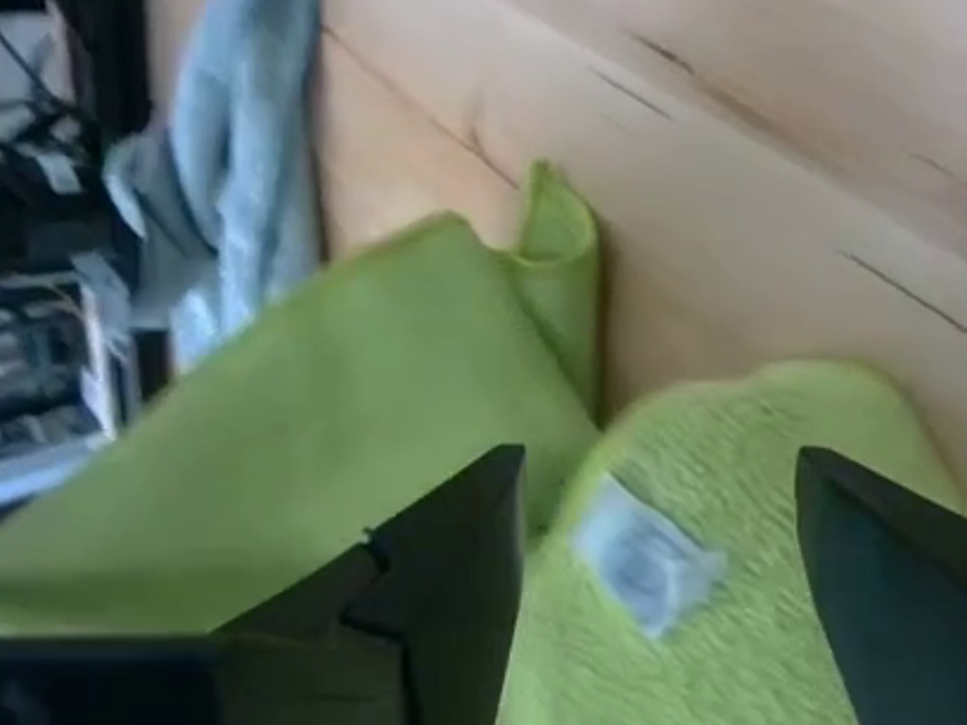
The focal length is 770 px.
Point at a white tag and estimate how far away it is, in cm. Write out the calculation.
Position in the image: (657, 572)
Opposite edges: (581, 522), (697, 604)
Apparent size = √((697 - 581)² + (604 - 522)²) = 142 px
Actual size ≈ 2.7 cm
Distance from the camera = focal length × actual size / apparent size = 770 × 2.7 / 142 = 14.6 cm
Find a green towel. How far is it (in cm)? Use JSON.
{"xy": [420, 361], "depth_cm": 19.0}
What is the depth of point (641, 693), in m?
0.152
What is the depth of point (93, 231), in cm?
42.4
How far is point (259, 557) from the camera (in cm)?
18.2
